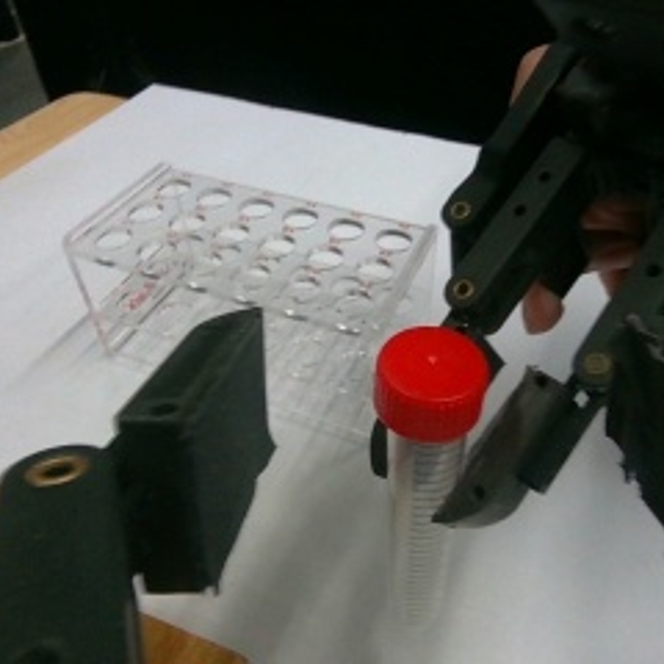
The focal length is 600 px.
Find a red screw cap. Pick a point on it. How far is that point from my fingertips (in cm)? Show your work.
Where the fingertips would meet: pixel (435, 372), depth: about 11.4 cm
Red screw cap: pixel (430, 363), depth: about 11.1 cm
Forward = object depth - fingertip depth = 11.1 - 11.4 = -0.3 cm
Right of the fingertips: about -0.1 cm
Down from the fingertips: about -0.2 cm
Straight-line distance = sqrt(forward^2 + right^2 + down^2) = sqrt((-0.3)^2 + (-0.1)^2 + (-0.2)^2) = 0.4 cm
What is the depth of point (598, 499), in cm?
26.4
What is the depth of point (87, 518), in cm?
6.3
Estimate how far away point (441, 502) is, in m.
0.132
